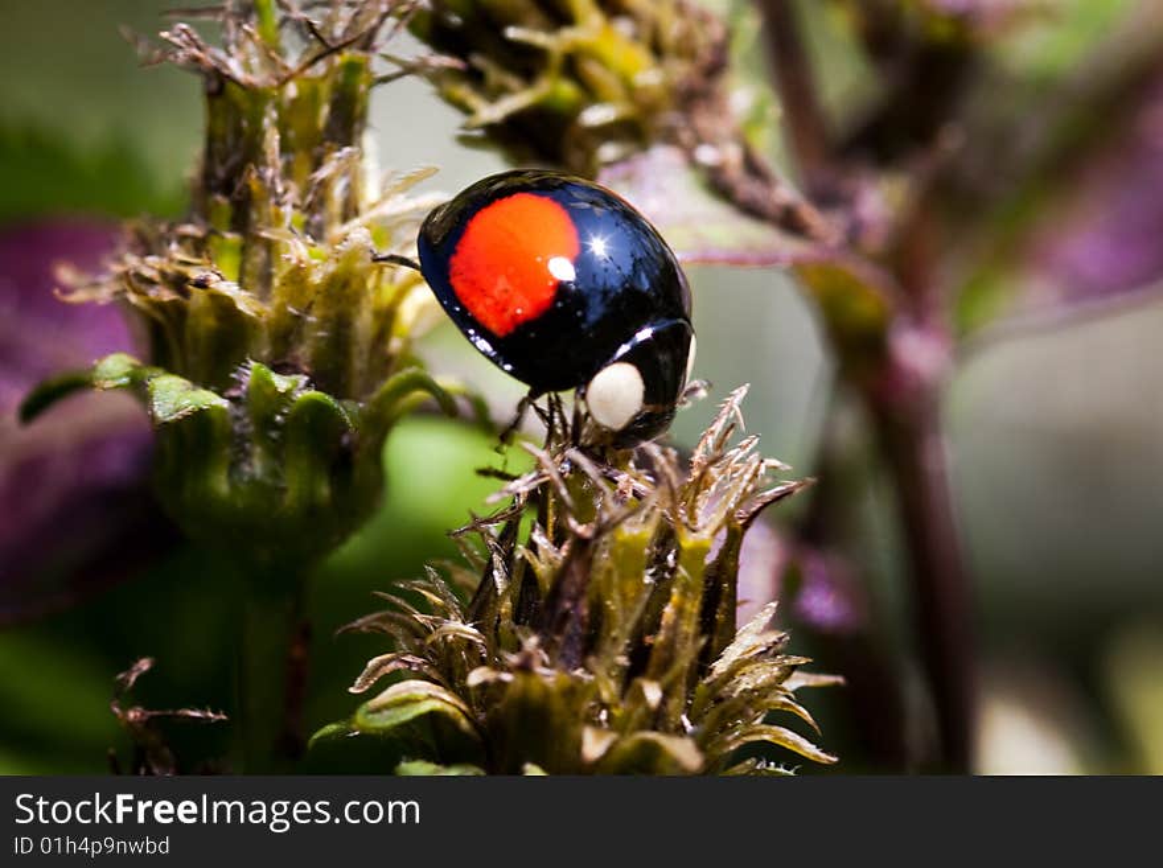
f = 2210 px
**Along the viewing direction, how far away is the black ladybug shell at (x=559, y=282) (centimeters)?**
Approximately 4.3 centimeters

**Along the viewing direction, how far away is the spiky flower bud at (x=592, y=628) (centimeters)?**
Approximately 3.9 centimeters

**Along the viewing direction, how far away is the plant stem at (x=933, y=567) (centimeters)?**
Approximately 6.2 centimeters

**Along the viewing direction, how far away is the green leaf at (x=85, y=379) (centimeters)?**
Approximately 4.5 centimeters

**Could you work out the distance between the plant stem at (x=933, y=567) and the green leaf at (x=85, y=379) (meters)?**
Approximately 0.027 meters

